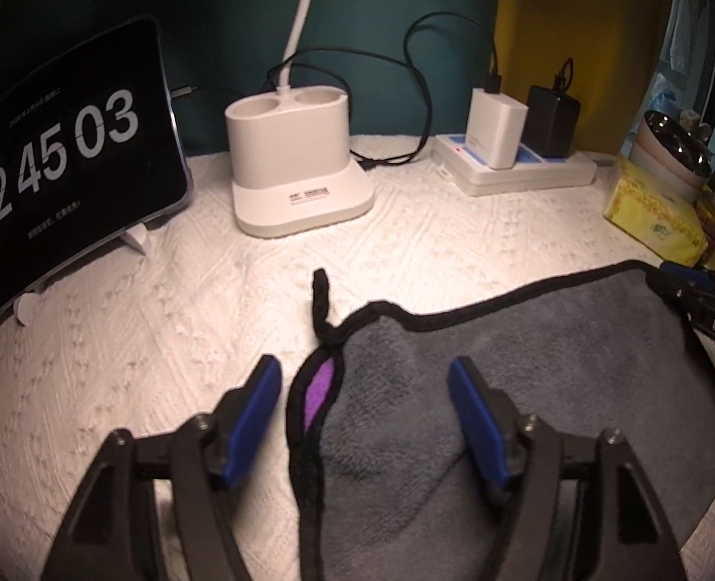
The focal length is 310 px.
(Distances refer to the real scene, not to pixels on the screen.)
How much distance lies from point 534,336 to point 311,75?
0.25 metres

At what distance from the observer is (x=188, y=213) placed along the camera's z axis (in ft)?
0.69

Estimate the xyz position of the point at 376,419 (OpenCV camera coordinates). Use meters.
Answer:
(0.007, 0.047, 0.104)

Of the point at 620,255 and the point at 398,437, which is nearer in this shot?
the point at 398,437

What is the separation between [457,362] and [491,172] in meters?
0.18

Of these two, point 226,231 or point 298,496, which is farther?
point 226,231

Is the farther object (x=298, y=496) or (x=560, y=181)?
(x=560, y=181)

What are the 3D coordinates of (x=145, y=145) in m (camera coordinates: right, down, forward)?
(-0.160, -0.107, 0.170)

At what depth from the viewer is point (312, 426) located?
4.16 inches

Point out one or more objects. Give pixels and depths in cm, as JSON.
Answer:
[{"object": "white table cover", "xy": [164, 335], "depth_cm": 14.4}, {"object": "grey towel", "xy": [515, 386], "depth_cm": 12.0}]

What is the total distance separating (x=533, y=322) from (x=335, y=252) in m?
0.12

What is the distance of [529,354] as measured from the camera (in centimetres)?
13.0

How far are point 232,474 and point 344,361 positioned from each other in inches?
2.40

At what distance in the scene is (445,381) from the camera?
0.12 metres

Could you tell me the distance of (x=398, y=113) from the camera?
252 millimetres

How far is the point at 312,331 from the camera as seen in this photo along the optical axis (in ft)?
0.49

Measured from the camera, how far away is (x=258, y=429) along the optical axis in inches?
3.58

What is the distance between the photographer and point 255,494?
10.0 cm
